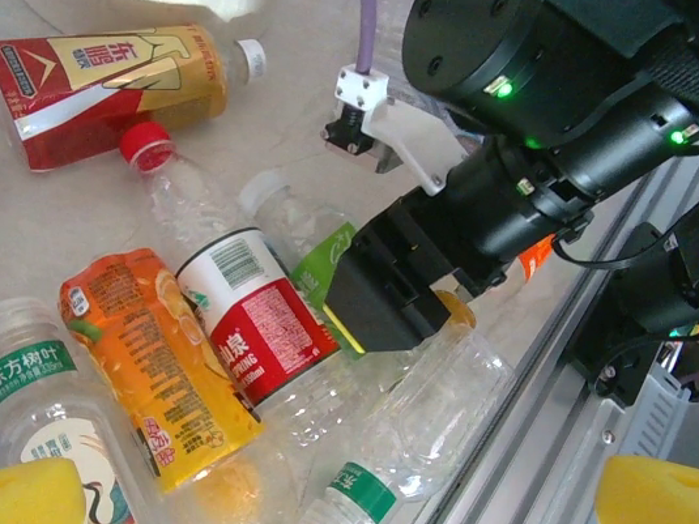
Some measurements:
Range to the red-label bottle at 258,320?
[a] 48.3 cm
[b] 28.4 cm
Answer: b
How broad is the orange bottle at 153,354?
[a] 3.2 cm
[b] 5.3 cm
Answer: b
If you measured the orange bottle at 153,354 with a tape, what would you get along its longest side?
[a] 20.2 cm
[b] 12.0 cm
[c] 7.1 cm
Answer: b
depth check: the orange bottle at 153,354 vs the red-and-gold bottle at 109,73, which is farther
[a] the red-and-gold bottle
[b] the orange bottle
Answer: a
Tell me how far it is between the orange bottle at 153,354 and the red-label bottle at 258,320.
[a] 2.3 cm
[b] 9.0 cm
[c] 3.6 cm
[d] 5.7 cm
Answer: d
